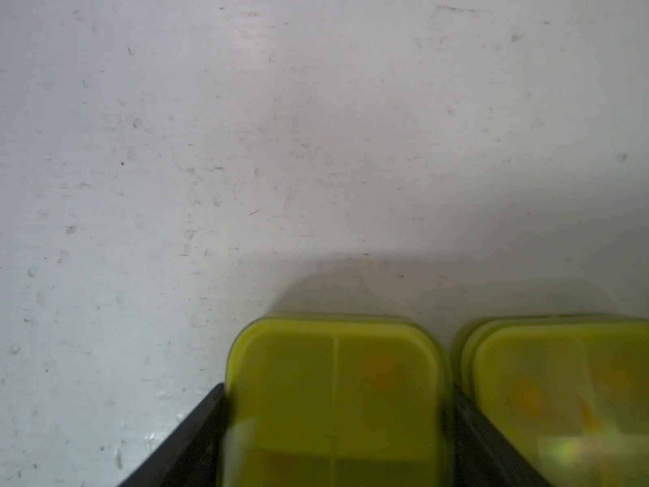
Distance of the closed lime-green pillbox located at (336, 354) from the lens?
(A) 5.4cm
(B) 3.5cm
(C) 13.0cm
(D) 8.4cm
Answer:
D
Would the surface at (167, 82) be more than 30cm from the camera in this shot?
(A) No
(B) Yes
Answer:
A
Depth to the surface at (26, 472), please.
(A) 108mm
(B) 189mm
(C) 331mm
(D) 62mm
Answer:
A
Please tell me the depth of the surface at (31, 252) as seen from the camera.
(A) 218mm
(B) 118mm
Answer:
B
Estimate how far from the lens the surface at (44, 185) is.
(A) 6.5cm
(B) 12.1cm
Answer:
B
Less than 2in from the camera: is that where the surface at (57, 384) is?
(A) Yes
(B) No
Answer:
B
